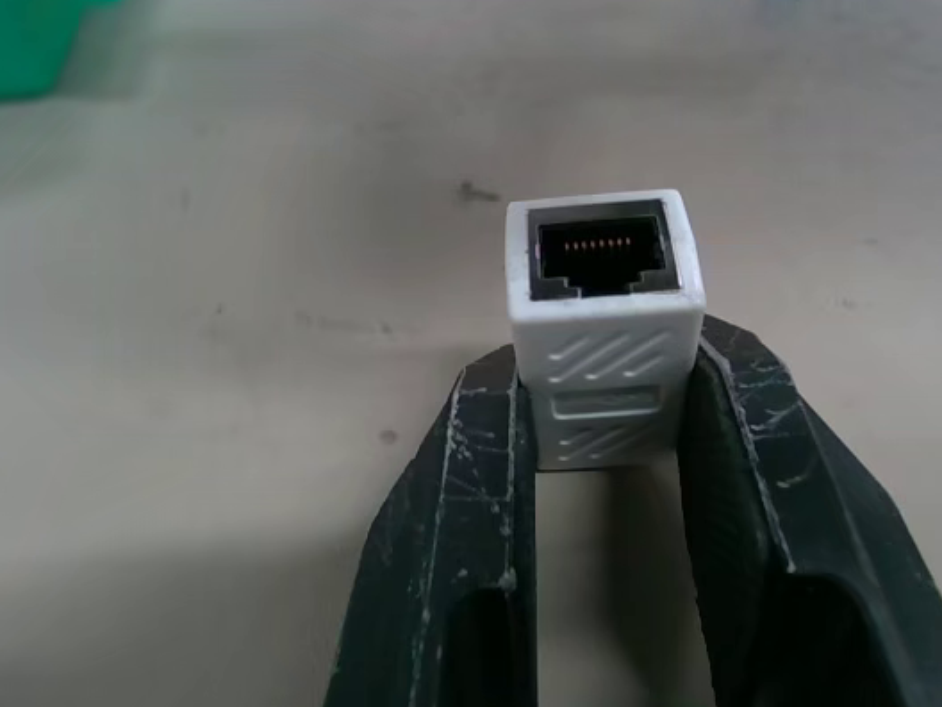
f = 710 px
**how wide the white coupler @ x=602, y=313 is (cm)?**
2.0 cm

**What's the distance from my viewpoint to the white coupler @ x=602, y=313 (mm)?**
73 mm

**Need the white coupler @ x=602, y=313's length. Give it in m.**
0.033 m

